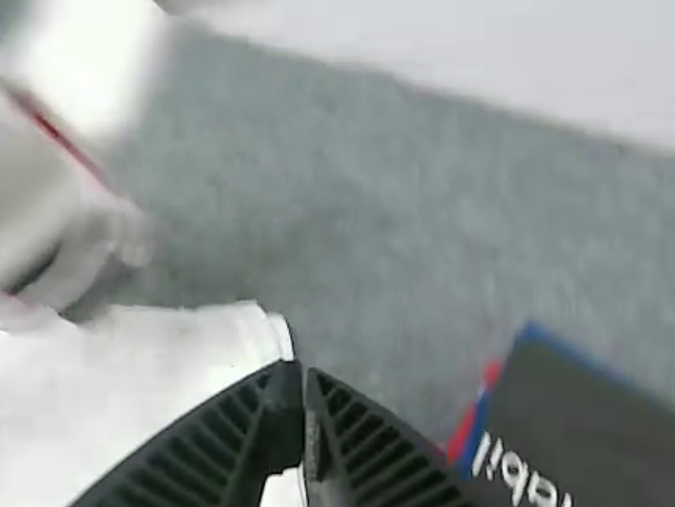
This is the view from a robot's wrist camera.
estimated depth of the spot at pixel (21, 8) (cm) = 49
relative depth the spot at pixel (415, 196) wrt the spot at pixel (102, 347) (cm) = 13
depth to the spot at pixel (372, 286) (cm) = 42
the spot at pixel (142, 102) depth estimate (cm) = 46
estimated depth of the spot at pixel (521, 60) (cm) = 53
the spot at pixel (258, 58) z distance from camera (cm) = 52
